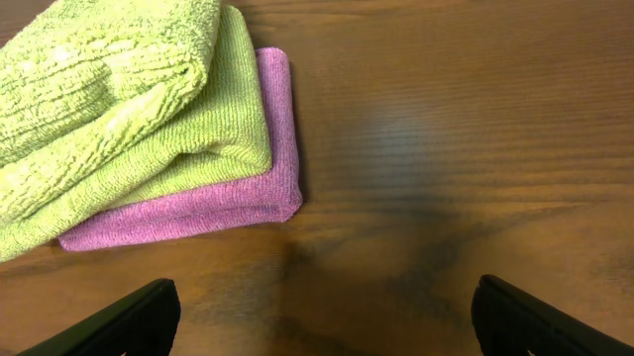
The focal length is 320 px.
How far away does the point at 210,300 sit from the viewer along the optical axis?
174 mm

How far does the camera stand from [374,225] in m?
0.18

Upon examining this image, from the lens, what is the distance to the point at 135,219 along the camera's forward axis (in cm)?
17.1

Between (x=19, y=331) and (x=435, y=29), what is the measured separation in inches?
13.15

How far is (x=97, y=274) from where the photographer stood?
0.19 m

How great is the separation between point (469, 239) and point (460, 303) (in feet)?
0.11

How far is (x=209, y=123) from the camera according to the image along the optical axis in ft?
0.48

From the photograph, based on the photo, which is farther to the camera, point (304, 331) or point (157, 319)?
point (304, 331)

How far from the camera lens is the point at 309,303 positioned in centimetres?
16.7

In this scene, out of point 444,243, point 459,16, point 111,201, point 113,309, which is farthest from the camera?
point 459,16

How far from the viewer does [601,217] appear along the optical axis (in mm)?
168

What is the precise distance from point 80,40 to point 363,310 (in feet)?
0.56

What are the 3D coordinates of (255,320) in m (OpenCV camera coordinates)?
(-0.034, 0.074, 0.166)

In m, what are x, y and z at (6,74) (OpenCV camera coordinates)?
(-0.123, -0.041, 0.126)

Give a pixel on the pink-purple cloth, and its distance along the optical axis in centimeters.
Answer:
(223, 202), 17.0 centimeters

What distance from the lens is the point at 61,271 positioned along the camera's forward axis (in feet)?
0.63

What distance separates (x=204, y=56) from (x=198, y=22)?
0.02 metres

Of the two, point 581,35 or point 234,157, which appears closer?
point 234,157

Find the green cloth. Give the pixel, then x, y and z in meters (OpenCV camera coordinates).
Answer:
[120, 109], at (-0.084, -0.029, 0.134)
